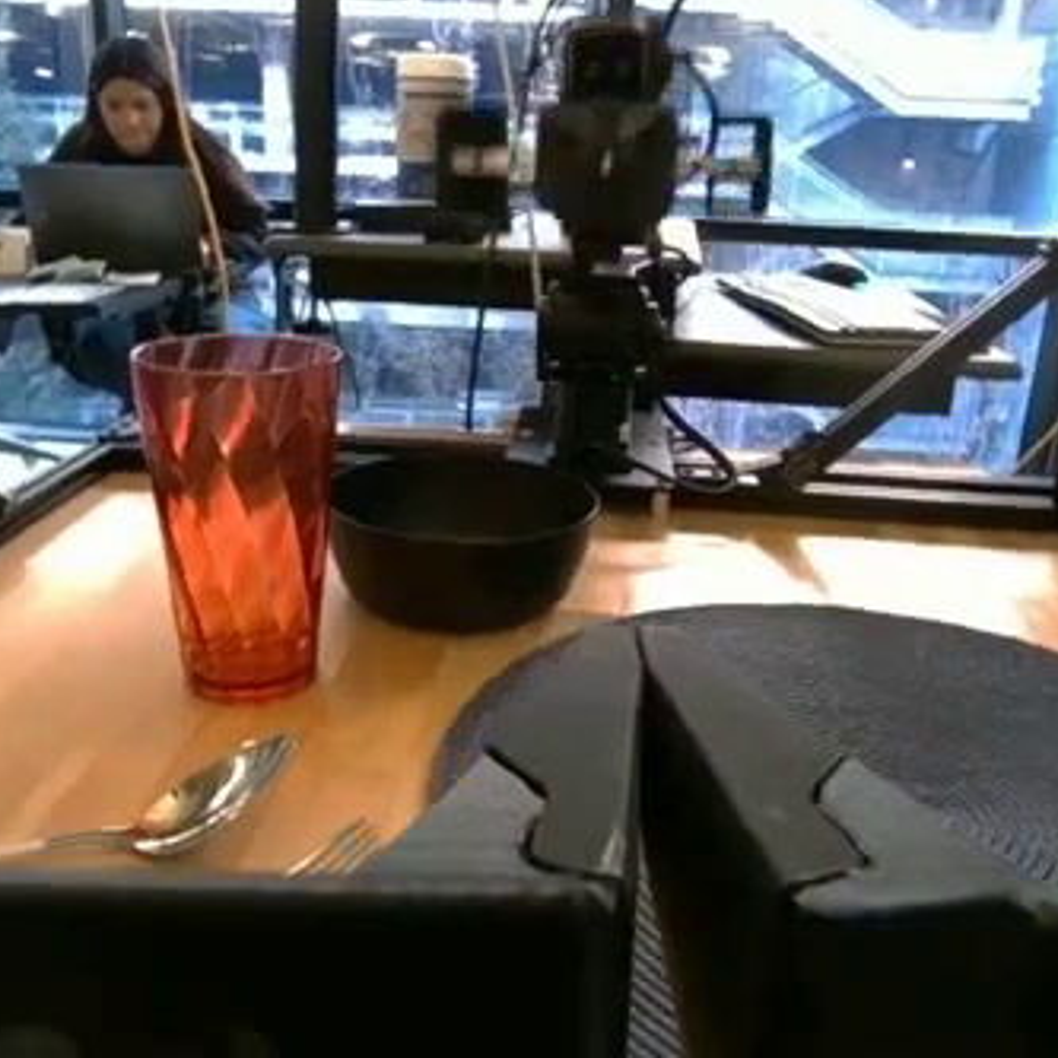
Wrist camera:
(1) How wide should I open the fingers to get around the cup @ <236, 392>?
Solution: Approximately 2.9 inches
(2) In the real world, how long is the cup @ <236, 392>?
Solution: Approximately 6.8 inches
